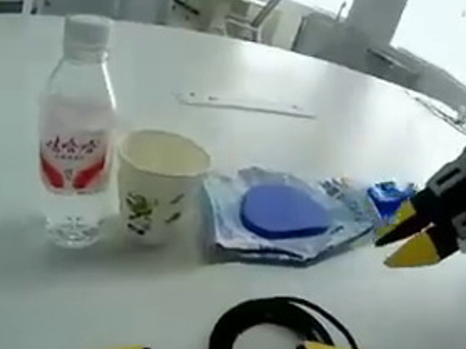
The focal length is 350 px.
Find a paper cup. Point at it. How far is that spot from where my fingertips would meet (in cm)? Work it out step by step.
Where the fingertips would meet: at (217, 330), depth ≈ 12.4 cm
Paper cup: at (156, 176), depth ≈ 24.6 cm
Ahead = object depth − fingertip depth = 24.6 − 12.4 = 12.2 cm
Right of the fingertips ≈ -4.5 cm
Down from the fingertips ≈ -6.3 cm
Total distance = √(ahead² + right² + down²) = √(12.2² + (-4.5)² + (-6.3)²) = 14.4 cm
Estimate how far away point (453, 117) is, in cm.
147.8
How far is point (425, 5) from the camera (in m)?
2.39
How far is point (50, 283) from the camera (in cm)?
23.4
